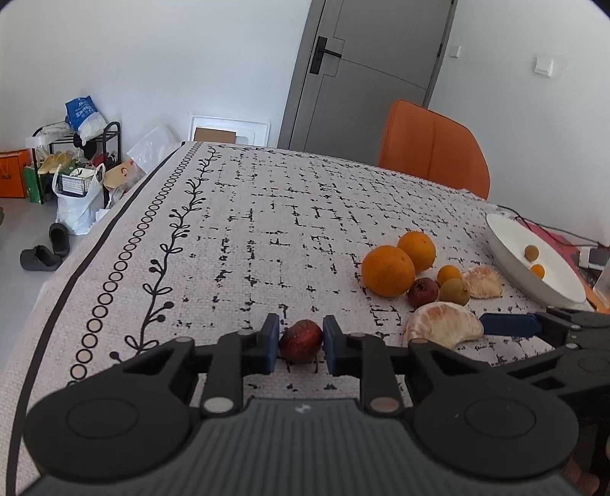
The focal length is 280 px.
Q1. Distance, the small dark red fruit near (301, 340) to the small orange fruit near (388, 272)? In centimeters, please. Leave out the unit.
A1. 9.5

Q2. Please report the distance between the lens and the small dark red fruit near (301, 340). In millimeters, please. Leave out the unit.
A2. 137

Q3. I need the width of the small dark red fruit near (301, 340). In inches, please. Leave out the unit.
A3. 0.8

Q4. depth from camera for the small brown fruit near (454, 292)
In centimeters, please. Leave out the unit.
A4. 21.5

